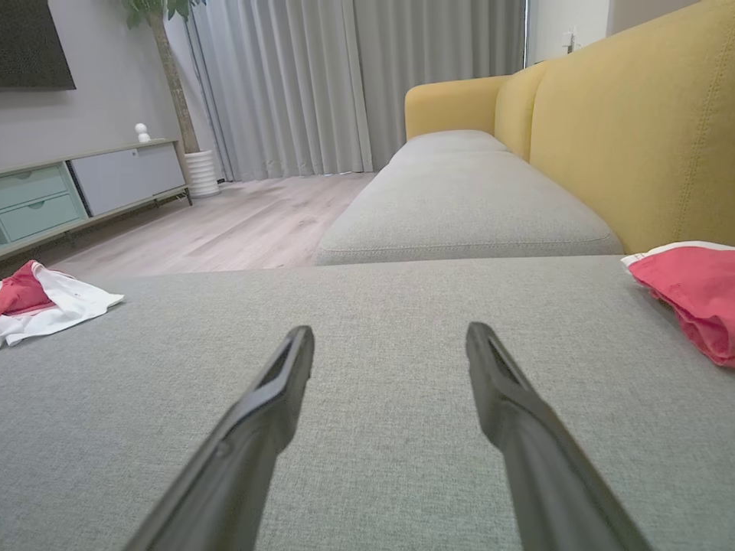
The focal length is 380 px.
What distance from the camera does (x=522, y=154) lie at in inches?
62.82

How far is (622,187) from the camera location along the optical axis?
67.2 centimetres

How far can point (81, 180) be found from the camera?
216.6 cm

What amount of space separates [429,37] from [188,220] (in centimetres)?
244.5

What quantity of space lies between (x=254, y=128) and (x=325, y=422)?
4.008 meters

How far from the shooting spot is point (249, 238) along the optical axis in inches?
81.06

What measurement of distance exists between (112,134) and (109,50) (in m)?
0.594

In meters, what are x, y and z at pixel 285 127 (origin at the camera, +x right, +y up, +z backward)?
(-0.778, 1.404, -3.748)

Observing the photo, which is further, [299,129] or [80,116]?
[299,129]

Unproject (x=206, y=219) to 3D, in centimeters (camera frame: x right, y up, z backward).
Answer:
(-106.3, 36.8, -258.1)

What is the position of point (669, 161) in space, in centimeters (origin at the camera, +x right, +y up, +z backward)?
(44.9, 17.0, -54.4)

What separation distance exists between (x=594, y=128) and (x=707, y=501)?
86.0cm

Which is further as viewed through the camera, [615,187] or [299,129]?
[299,129]

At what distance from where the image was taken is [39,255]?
2.211 metres

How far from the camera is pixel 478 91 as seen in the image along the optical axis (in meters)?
2.557

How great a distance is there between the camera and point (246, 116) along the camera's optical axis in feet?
12.372

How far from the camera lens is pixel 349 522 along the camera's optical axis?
7.23 inches

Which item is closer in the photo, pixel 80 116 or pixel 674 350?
pixel 674 350

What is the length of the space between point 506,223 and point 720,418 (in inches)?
19.99

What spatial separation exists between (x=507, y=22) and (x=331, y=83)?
1.547 metres

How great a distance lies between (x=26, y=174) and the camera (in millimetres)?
1902

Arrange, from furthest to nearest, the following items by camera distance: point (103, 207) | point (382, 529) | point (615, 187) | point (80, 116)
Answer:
point (80, 116)
point (103, 207)
point (615, 187)
point (382, 529)

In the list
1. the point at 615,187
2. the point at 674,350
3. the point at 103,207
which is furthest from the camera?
the point at 103,207
